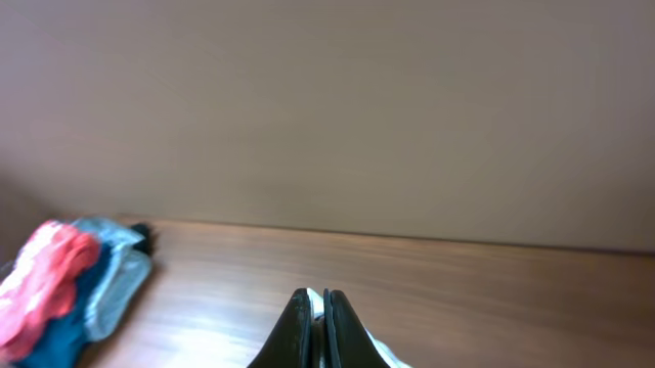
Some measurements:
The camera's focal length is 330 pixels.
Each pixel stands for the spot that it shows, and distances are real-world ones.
Input: distance between the spot at column 410, row 153 and the spot at column 639, row 329? Tell me briefly.
Output: Somewhere around 39.7 centimetres.
Input: How far off is the spot at column 107, row 85 from the spot at column 79, row 182? Tell me briefly.
Output: Close to 42.6 centimetres.
Input: distance from camera to the spot at column 79, row 182? Answer in a sentence.
Output: It's about 79.3 centimetres away.
Input: Would the spot at column 107, row 85 be farther from the viewpoint than the spot at column 360, row 284?
Output: no
Input: Estimate the distance from the camera to the spot at column 410, row 153. Answer in a sentence.
Output: It's about 45.9 centimetres away.
Input: Tell me the distance from the viewpoint to the spot at column 639, row 329. Tell me briefly.
Output: 45.4 centimetres or so.
Input: For this image, determine the depth of the spot at column 417, row 109. Answer in a sentence.
Output: That's 39.7 centimetres.
